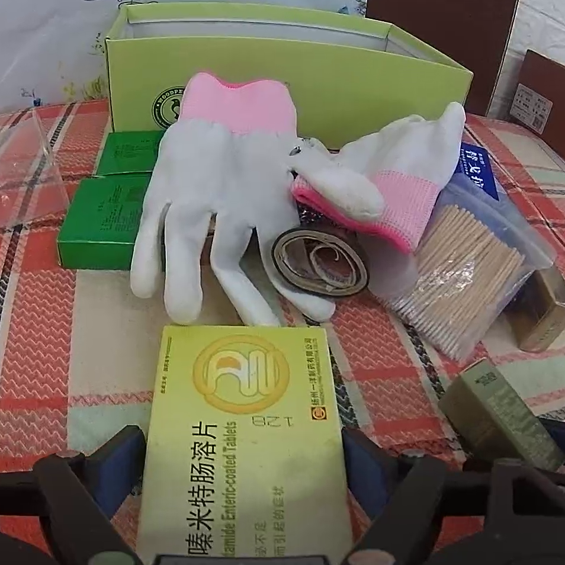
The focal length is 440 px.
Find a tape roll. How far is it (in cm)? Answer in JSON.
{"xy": [318, 264], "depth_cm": 19.9}
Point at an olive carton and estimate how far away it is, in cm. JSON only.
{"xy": [501, 424], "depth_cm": 14.9}
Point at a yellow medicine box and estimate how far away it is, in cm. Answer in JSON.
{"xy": [240, 376], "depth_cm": 15.2}
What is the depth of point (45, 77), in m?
0.36
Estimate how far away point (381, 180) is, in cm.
22.0
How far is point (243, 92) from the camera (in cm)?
23.5
